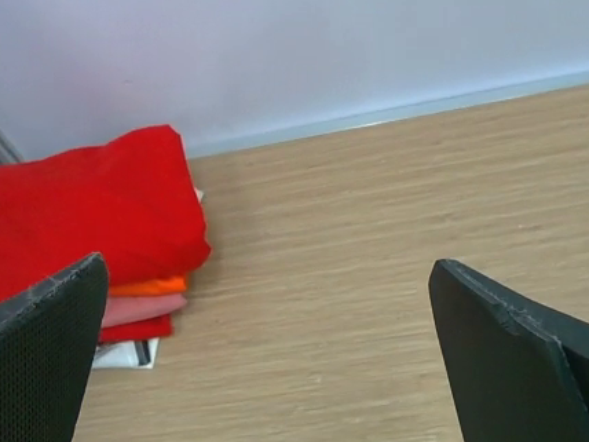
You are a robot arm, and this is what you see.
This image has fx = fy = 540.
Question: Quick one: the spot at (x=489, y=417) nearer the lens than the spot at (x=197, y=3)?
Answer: Yes.

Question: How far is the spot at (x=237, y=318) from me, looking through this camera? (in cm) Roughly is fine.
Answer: 56 centimeters.

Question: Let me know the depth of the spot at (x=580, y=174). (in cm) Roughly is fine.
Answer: 58 centimeters.

